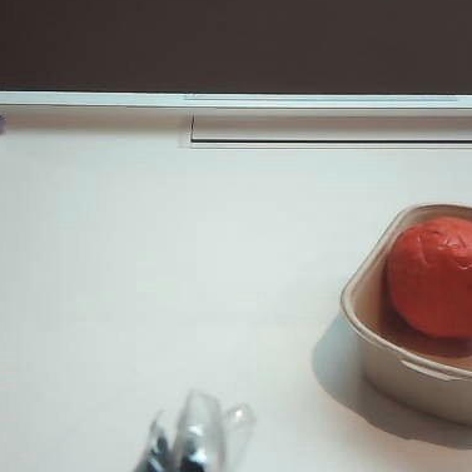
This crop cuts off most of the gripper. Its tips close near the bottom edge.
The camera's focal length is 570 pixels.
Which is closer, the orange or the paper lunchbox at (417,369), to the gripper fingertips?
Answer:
the paper lunchbox
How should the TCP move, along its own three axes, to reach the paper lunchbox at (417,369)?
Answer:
right 3.9 inches, down 4.3 inches, forward 5.6 inches
